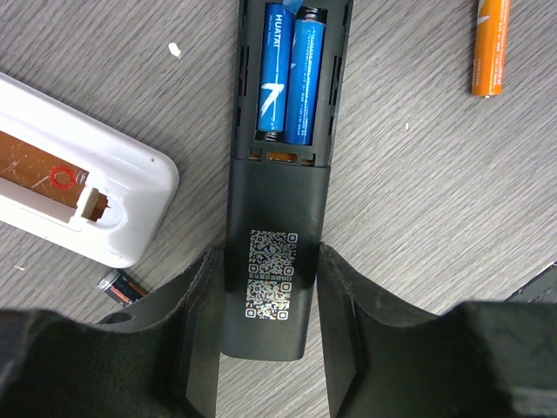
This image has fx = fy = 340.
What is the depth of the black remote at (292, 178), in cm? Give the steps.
Physical size: about 3.8 cm
Endpoints: (229, 175), (328, 181)
Size in the image = sqrt((328 - 229)^2 + (181 - 175)^2) = 99 px
Depth = focal length * physical size / size in the image = 340 * 3.8 / 99 = 13.1 cm
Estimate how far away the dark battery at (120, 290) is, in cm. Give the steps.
Physical size: about 1.1 cm
Endpoints: (114, 299), (131, 277)
Size in the image = sqrt((131 - 114)^2 + (299 - 277)^2) = 28 px
Depth = focal length * physical size / size in the image = 340 * 1.1 / 28 = 13.4 cm
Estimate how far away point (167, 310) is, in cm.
7.3
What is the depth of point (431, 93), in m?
0.14
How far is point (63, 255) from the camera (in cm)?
14.7
